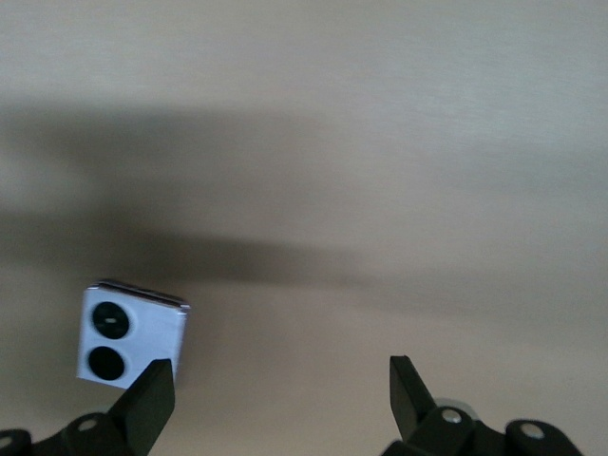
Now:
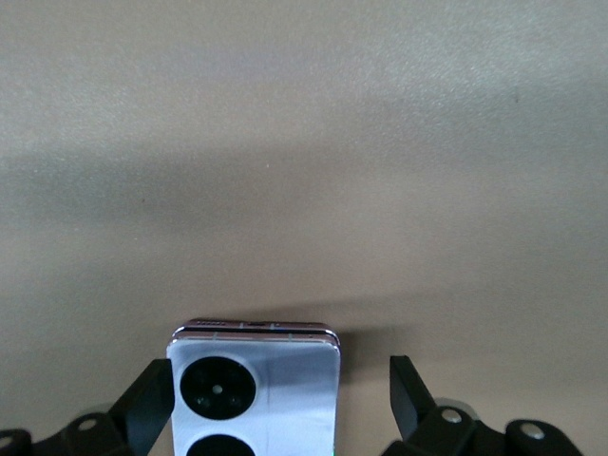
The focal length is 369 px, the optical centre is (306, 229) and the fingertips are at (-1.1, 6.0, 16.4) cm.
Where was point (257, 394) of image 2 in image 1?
[133, 329]
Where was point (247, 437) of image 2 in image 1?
[123, 351]
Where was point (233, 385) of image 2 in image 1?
[119, 320]
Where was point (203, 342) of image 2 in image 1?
[108, 293]
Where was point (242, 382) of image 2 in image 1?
[125, 320]
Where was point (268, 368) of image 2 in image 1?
[141, 316]
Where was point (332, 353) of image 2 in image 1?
[178, 316]
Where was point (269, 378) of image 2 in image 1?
[141, 322]
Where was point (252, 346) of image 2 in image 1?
[135, 301]
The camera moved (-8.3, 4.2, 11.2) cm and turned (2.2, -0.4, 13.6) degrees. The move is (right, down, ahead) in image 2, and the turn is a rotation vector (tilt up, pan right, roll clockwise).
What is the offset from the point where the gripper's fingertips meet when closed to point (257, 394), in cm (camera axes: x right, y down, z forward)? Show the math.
In image 1: (133, 329)
Lens distortion: small
With the camera's turn undone = (133, 329) rotated by (-2.2, 0.4, -13.6) degrees = (164, 382)
Parallax in x = 164 - 257 = -93 px
Pixels from centre = 164 - 306 = -142 px
Depth = (focal length * move right - pixels from centre * move ahead) / parallax = (369 * (-8.3) - (-142) * 11.2) / (-93) = (-3062.7 - (-1590.4)) / (-93) = -1472.3 / (-93) = 15.8 cm
Right of the camera = (x - centre x) * depth / focal length = (257 - 306) * 15.8 / 369 = -2.1 cm
Down from the camera = (y - centre y) * depth / focal length = (394 - 229) * 15.8 / 369 = 7.1 cm
From the fingertips = (right, down, depth) - fingertips = (-2.1, 7.1, 15.8) - (-1.1, 6.0, 16.4) = (-1.0, 1.1, -0.6) cm
Between the fingers? maybe
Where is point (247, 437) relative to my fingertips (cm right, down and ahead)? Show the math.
In image 1: (123, 351)
Lens distortion: small
With the camera's turn undone = (123, 351) rotated by (-2.2, 0.4, -13.6) degrees = (159, 406)
Parallax in x = 159 - 247 = -88 px
Pixels from centre = 159 - 306 = -147 px
Depth = (focal length * move right - pixels from centre * move ahead) / parallax = (369 * (-8.3) - (-147) * 11.2) / (-88) = (-3062.7 - (-1646.4)) / (-88) = -1416.3 / (-88) = 16.1 cm
Right of the camera = (x - centre x) * depth / focal length = (247 - 306) * 16.1 / 369 = -2.6 cm
Down from the camera = (y - centre y) * depth / focal length = (437 - 229) * 16.1 / 369 = 9.1 cm
From the fingertips = (right, down, depth) - fingertips = (-2.6, 9.1, 16.1) - (-1.1, 6.0, 16.4) = (-1.5, 3.1, -0.3) cm
Between the fingers? no
